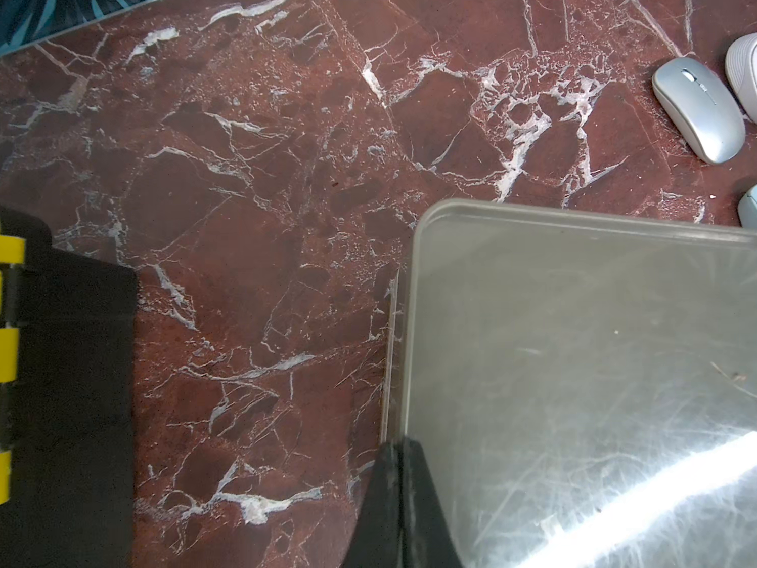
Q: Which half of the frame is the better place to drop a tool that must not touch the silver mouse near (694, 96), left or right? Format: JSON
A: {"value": "left"}
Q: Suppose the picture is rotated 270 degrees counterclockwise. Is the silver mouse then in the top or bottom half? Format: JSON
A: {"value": "bottom"}
